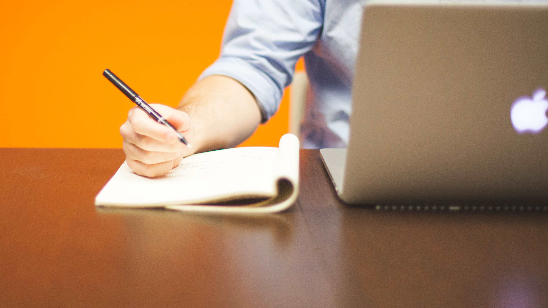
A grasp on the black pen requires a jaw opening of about 0.009 m.
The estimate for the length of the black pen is 0.133 m.
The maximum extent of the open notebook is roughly 0.218 m.
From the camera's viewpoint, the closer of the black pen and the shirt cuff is the black pen.
